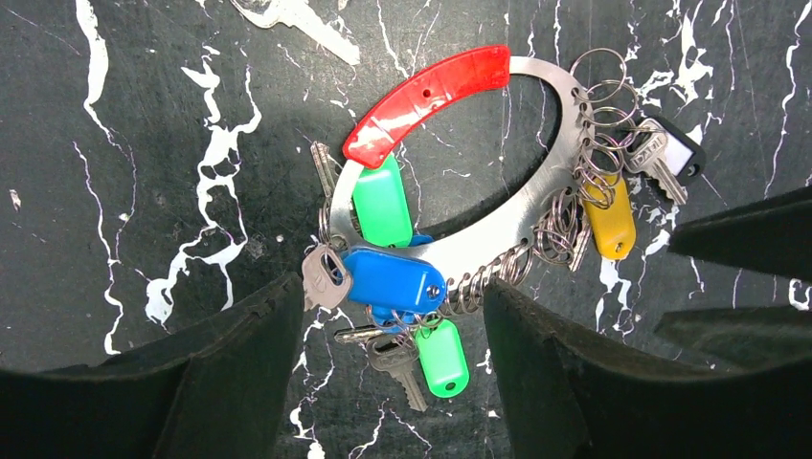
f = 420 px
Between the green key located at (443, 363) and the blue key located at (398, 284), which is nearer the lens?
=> The blue key.
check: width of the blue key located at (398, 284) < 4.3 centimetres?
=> Yes.
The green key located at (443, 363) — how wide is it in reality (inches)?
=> Approx. 0.9 inches.
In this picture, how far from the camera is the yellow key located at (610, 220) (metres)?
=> Approx. 0.207 metres.
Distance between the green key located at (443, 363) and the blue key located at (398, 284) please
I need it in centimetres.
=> Approx. 6.0 centimetres.
